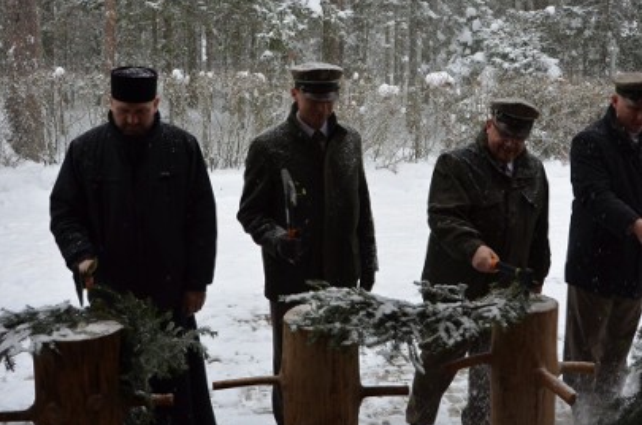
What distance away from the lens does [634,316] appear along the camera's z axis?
419 centimetres

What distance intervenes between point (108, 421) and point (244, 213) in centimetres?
158

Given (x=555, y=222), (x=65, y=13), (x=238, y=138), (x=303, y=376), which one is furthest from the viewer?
(x=65, y=13)

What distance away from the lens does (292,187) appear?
11.8ft

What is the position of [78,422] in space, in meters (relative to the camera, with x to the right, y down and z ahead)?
(-0.78, 0.68, 2.41)

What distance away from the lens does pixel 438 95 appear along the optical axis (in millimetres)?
12249

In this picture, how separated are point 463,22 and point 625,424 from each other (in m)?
19.2

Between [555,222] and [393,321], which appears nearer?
[393,321]

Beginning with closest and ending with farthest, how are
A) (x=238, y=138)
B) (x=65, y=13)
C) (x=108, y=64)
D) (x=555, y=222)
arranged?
(x=555, y=222)
(x=238, y=138)
(x=108, y=64)
(x=65, y=13)

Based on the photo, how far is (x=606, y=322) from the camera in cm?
417

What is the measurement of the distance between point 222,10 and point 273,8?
2.04m

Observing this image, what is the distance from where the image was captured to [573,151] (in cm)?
406

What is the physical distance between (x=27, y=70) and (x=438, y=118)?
7.11 metres

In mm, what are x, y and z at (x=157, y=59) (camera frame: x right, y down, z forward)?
(-4327, -4066, 19117)

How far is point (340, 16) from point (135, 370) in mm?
14377

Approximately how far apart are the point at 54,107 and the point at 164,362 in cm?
1035

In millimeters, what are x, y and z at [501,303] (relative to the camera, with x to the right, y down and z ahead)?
(676, 339, 2713)

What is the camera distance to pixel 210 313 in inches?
251

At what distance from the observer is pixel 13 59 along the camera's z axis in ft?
41.1

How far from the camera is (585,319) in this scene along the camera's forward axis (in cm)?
420

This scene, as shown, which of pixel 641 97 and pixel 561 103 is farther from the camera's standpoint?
pixel 561 103

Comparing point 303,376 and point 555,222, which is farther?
point 555,222

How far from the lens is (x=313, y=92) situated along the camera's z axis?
3694 millimetres
